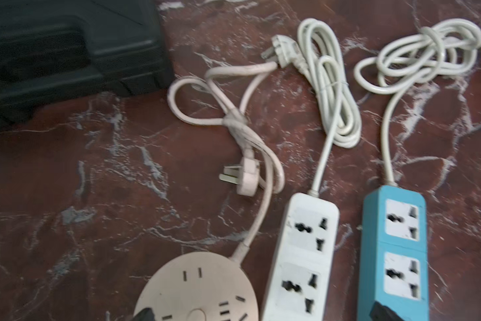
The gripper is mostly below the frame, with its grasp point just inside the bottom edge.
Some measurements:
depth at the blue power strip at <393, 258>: 20.8 cm.
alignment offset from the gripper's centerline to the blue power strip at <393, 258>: Right: 12.2 cm; down: 5.8 cm.
